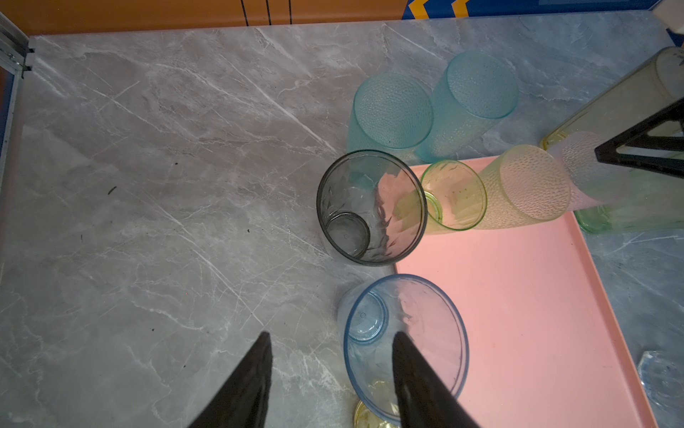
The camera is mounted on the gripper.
The actual distance between the surface at (383, 270) and the surface at (472, 97) is close to 20.4 centimeters.
The range from the camera to the surface at (584, 159) is 25.2 centimeters.
Looking at the surface at (552, 365) and the surface at (501, 150), what sits nearer the lens is the surface at (552, 365).
